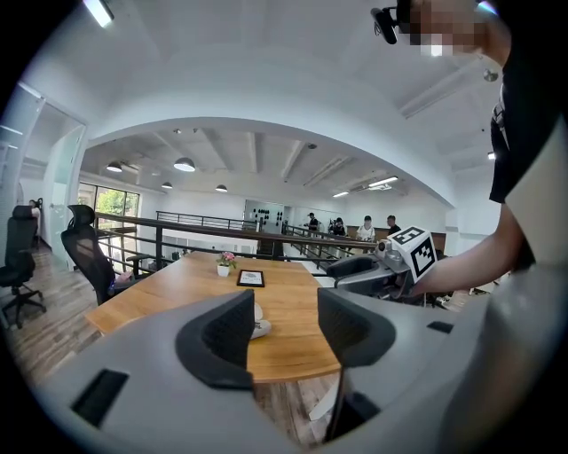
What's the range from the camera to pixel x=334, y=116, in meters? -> Approx. 1.320 meters.
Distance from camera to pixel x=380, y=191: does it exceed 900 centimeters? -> Nope.
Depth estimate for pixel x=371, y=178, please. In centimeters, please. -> Approx. 441.5 centimeters.
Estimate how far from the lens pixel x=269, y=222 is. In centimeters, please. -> Approx. 632.6 centimeters.
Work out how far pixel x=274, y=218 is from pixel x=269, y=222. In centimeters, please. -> Approx. 30.5 centimeters.
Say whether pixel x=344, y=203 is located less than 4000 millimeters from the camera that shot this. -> Nope.
